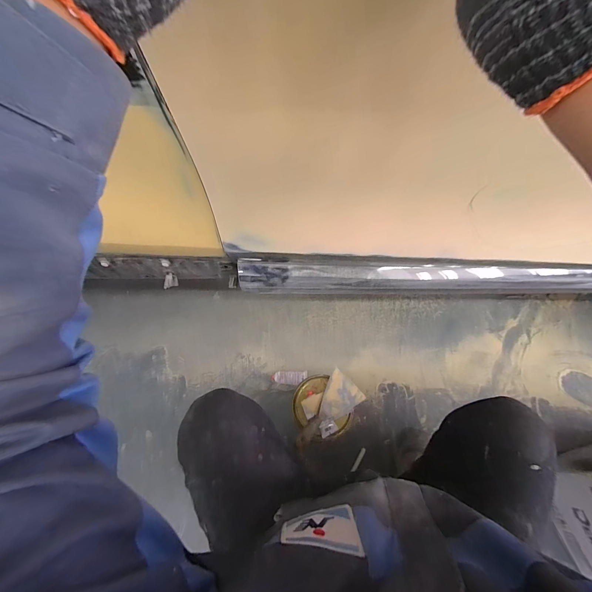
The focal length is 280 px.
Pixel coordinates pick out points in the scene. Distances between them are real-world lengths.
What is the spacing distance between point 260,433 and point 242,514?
11.2cm

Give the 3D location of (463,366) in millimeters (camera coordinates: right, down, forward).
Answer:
(538, 227, 911)

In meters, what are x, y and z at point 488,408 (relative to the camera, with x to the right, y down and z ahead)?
(0.325, 0.189, 0.479)

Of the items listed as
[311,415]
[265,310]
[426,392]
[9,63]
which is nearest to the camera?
[9,63]

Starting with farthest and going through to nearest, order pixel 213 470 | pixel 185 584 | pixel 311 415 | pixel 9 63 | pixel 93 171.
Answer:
pixel 311 415, pixel 213 470, pixel 185 584, pixel 93 171, pixel 9 63

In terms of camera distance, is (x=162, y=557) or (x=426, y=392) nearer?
(x=162, y=557)

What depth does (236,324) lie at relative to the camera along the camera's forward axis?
3.296ft

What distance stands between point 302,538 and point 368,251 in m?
0.38

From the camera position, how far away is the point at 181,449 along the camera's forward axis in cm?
46.5

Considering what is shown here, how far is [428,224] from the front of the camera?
0.43m

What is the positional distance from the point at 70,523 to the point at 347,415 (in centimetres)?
67.0

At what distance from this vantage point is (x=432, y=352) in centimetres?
93.5

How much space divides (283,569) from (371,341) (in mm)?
815

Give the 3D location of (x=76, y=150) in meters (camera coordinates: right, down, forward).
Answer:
(-0.099, -0.066, 0.128)

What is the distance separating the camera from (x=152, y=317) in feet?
3.36

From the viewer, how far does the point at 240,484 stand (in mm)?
432

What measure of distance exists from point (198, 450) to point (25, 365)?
0.36 meters

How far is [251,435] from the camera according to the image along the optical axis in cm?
46.7

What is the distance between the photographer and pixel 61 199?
0.427ft

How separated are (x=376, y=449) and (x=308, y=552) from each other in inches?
27.19

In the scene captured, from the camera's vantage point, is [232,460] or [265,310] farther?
[265,310]

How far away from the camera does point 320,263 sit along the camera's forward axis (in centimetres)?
56.3

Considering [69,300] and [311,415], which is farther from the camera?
[311,415]
